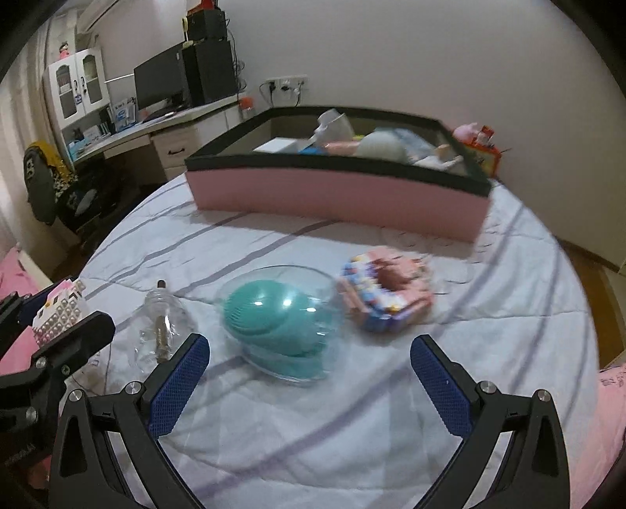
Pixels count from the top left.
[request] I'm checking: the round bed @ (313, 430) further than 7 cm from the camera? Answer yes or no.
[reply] Yes.
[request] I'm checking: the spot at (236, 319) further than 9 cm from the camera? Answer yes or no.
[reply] Yes.
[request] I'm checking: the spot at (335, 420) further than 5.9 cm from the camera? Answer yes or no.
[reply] Yes.
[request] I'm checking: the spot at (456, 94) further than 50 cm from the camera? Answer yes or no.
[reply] Yes.
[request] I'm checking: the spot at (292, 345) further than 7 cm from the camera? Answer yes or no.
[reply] Yes.
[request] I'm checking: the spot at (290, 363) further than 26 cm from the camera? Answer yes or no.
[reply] No.
